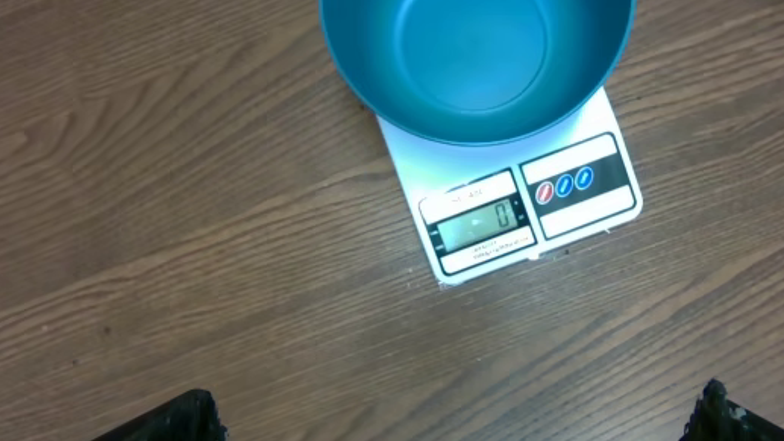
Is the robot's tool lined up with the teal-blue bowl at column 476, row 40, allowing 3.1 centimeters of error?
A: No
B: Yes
A: No

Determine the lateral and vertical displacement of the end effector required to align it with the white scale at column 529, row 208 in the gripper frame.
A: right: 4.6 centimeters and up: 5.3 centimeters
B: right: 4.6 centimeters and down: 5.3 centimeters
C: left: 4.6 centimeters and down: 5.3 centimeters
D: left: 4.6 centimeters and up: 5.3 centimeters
B: right: 4.6 centimeters and down: 5.3 centimeters

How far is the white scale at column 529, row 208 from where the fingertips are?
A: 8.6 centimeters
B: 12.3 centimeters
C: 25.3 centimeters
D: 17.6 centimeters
C: 25.3 centimeters

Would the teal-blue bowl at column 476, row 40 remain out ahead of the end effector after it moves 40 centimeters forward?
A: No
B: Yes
A: No

